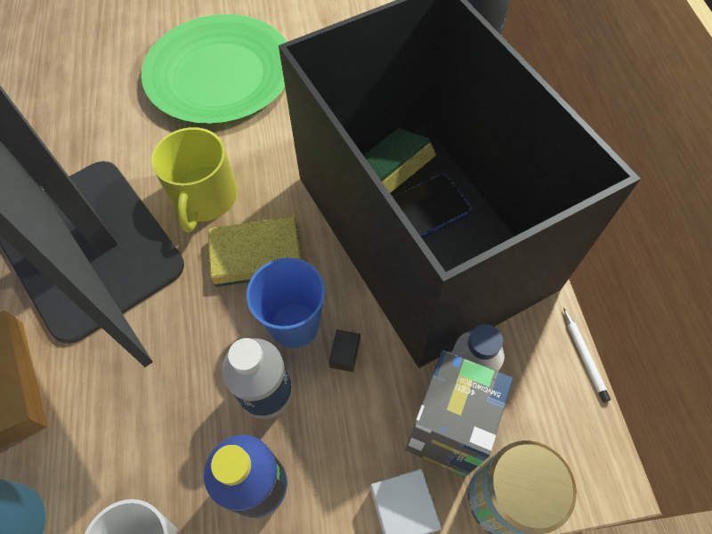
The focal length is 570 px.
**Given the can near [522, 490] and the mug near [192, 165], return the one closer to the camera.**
The can.

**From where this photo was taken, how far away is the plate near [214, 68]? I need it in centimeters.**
85.1 cm.

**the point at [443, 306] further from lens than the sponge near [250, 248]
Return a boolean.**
False

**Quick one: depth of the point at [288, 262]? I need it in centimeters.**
60.3 cm.

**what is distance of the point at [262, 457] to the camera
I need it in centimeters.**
49.3 cm.

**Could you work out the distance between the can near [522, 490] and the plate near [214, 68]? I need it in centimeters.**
70.5 cm.

